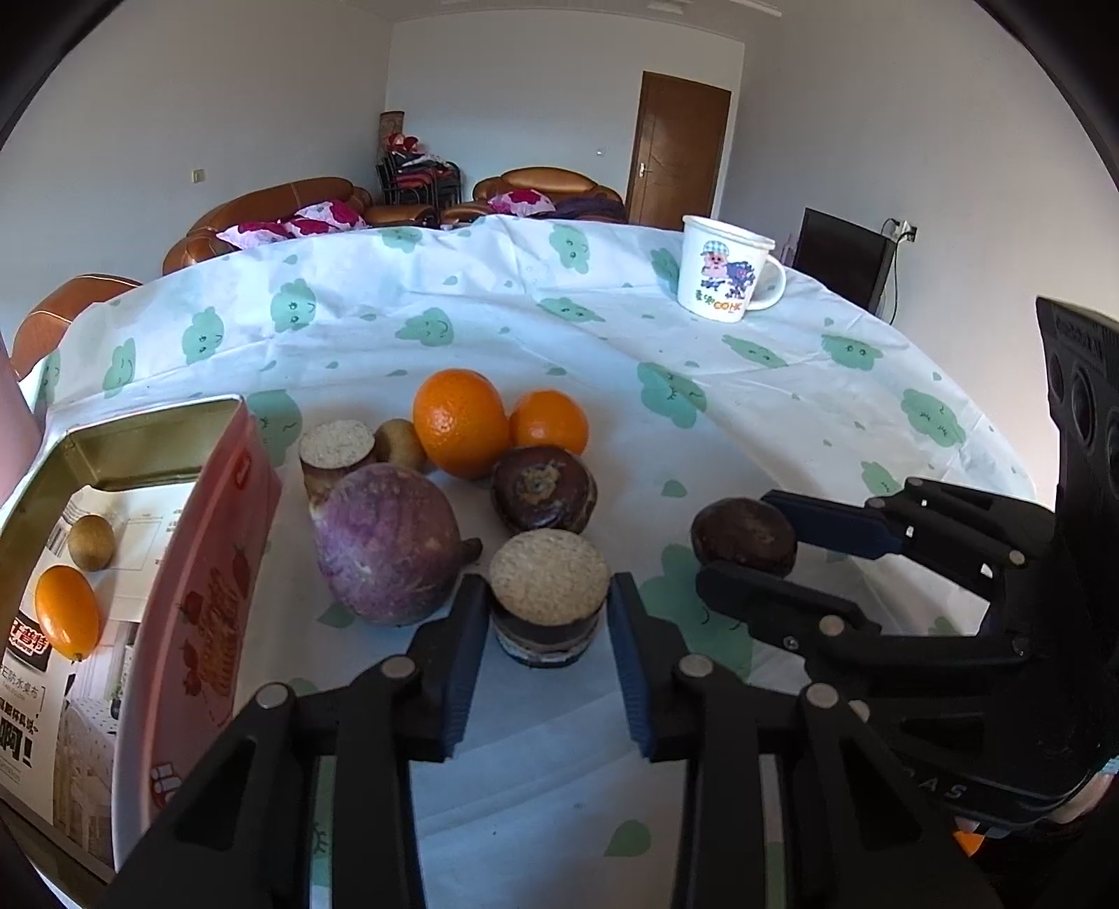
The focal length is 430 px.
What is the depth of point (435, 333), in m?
0.298
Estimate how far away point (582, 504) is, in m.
0.150
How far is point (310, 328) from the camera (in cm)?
29.4
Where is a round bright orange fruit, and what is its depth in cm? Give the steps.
Pixel: (460, 418)
Endpoints: (443, 371), (479, 478)
Size in the image = sqrt((479 - 443)^2 + (478 - 371)^2) = 113 px
Actual size ≈ 4.7 cm
Depth = focal length * actual size / size in the image = 430 * 4.7 / 113 = 17.9 cm
